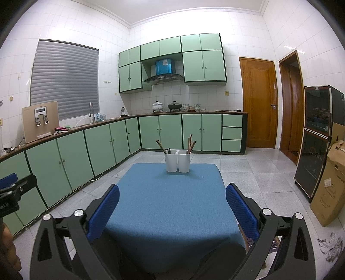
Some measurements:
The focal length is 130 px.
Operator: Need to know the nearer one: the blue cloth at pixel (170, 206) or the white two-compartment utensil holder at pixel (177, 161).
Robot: blue cloth
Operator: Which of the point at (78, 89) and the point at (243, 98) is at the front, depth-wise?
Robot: point at (78, 89)
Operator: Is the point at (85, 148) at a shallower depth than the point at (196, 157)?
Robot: yes
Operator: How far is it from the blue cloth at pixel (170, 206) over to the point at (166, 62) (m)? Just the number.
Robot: 2.76
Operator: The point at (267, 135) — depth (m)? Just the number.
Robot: 2.44
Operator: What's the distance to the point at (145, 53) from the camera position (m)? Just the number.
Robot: 2.28
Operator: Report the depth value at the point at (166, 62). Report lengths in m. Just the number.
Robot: 2.38
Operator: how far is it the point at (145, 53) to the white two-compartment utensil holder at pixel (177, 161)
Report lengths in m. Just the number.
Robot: 2.65
